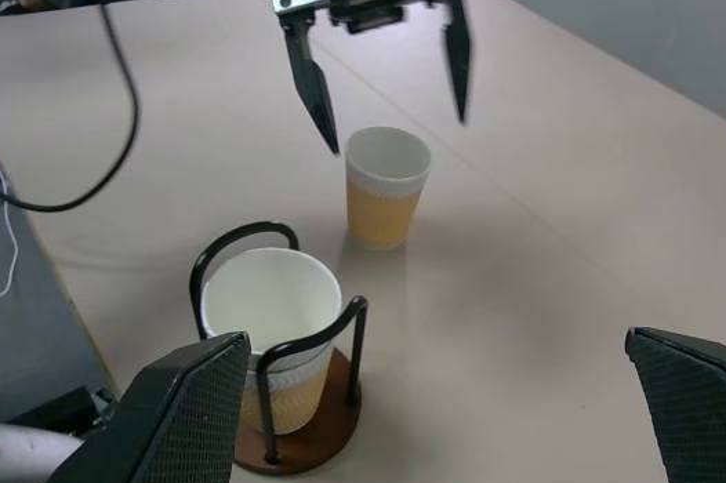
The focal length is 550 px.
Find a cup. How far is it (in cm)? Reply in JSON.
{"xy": [388, 160], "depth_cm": 44.7}
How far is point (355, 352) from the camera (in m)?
0.316
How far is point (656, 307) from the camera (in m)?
0.466
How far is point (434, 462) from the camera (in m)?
0.345
